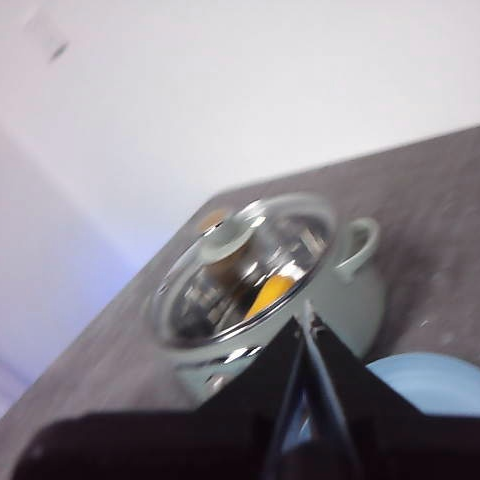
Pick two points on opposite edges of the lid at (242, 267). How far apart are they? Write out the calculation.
Real size ≈ 22.5 cm
Edges: (161, 339), (321, 199)
Size in the image = √((321 - 161)² + (339 - 199)²) = 213 px
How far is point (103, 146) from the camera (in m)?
1.196
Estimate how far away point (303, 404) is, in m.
0.120
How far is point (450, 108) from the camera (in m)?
0.752
